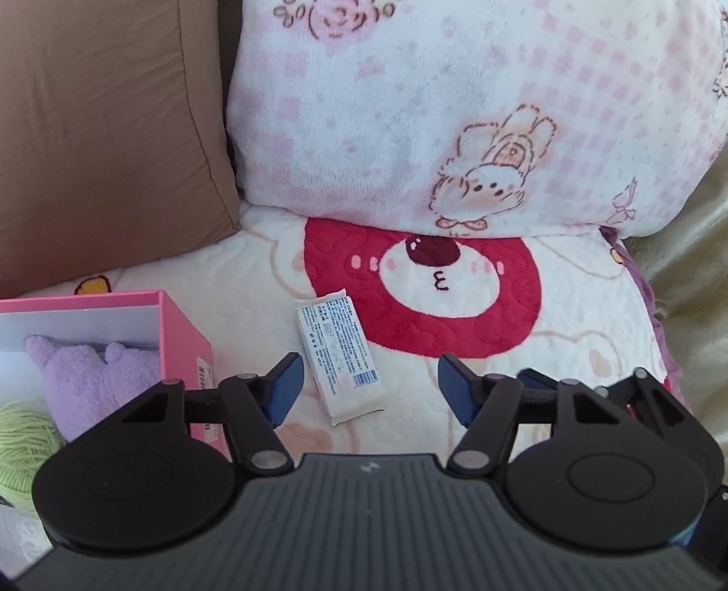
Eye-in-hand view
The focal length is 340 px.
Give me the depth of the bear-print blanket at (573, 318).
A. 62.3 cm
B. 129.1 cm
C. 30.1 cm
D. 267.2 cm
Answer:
C
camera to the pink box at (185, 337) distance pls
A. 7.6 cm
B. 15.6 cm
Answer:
B
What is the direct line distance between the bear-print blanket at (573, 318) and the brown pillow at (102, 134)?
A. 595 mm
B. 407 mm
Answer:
B
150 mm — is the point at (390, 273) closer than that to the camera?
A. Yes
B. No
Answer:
B
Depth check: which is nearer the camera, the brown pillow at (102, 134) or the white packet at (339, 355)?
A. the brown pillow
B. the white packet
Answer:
A
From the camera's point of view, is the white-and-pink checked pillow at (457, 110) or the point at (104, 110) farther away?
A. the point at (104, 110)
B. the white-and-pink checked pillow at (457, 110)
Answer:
B
